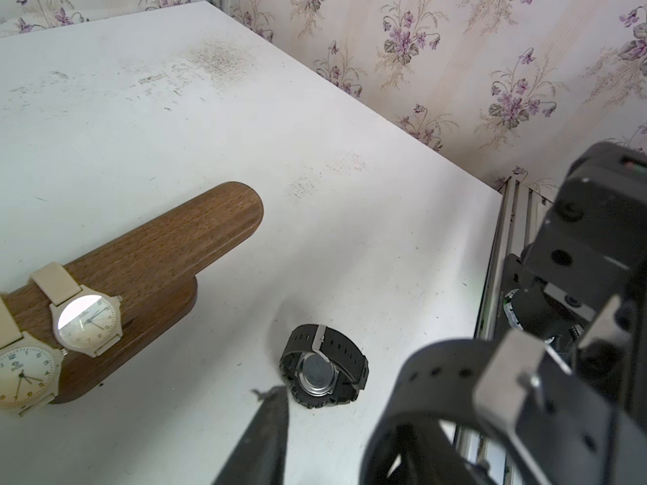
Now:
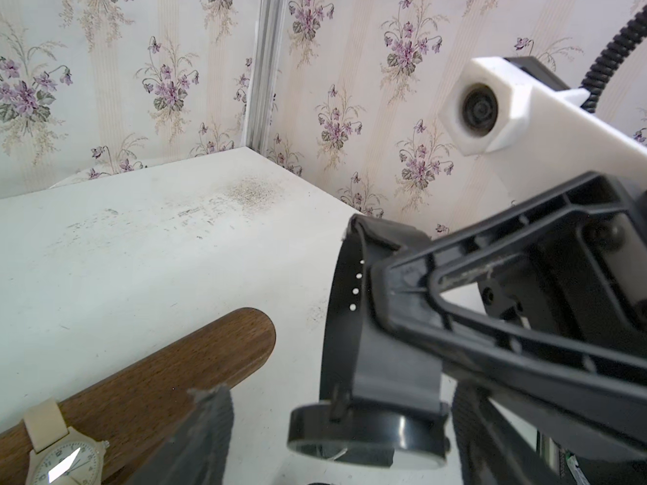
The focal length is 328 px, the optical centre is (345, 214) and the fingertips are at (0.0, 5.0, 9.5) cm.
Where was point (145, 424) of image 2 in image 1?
[151, 282]
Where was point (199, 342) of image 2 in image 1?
[189, 213]
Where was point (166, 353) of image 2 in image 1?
[159, 223]
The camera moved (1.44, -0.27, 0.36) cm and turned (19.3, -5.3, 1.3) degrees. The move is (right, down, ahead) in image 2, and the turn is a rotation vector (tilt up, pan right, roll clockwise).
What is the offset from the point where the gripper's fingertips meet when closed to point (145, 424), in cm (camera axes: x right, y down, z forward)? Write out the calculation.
Same point in image 1: (151, 282)
Lens distortion: small
Without the rotation = (151, 282) rotated by (-19.3, 5.3, -1.3) degrees = (170, 408)
Shift in x = 170 - 145 = 25 px
Pixels from centre = 170 - 345 = -175 px
Depth = (focal length * move right - pixels from centre * move ahead) / shift = (328 * 1.44 - (-175) * 0.36) / 25 = (472.32 - (-63)) / 25 = 535.32 / 25 = 21.4 cm
Right of the camera ~ -13.1 cm
Down from the camera ~ 12.8 cm
From the fingertips = (right, down, depth) - fingertips = (-13.1, 12.8, 21.4) - (0.0, 5.0, 9.5) = (-13.1, 7.8, 11.9) cm
Between the fingers? no
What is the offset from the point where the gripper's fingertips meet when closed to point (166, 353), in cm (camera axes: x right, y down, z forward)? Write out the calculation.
Same point in image 1: (159, 223)
Lens distortion: small
Without the rotation = (159, 223) rotated by (-19.3, 5.3, -1.3) degrees = (188, 340)
Shift in x = 188 - 166 = 22 px
Pixels from centre = 188 - 345 = -157 px
Depth = (focal length * move right - pixels from centre * move ahead) / shift = (328 * 1.44 - (-157) * 0.36) / 22 = (472.32 - (-56.52)) / 22 = 528.84 / 22 = 24.0 cm
Right of the camera ~ -13.1 cm
Down from the camera ~ 9.5 cm
From the fingertips = (right, down, depth) - fingertips = (-13.1, 9.5, 24.0) - (0.0, 5.0, 9.5) = (-13.1, 4.5, 14.5) cm
Between the fingers? no
